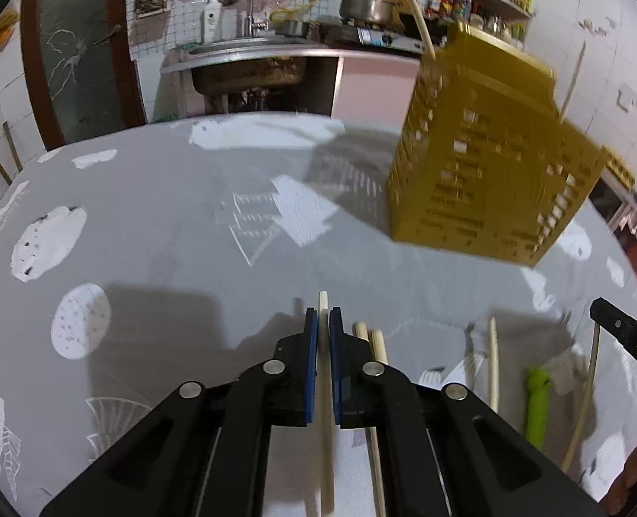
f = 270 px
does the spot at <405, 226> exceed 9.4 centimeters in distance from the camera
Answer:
Yes
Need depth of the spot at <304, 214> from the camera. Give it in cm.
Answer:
19.8 centimeters
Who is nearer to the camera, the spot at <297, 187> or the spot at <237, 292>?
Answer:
The spot at <237, 292>
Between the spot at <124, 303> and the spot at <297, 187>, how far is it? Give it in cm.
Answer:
16.0 centimeters
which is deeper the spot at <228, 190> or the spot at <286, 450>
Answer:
The spot at <228, 190>
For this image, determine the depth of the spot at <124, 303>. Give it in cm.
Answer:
13.7 centimeters
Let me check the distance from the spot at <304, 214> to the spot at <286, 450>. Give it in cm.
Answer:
15.7 centimeters
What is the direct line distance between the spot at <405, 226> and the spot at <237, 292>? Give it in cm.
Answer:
12.0 centimeters
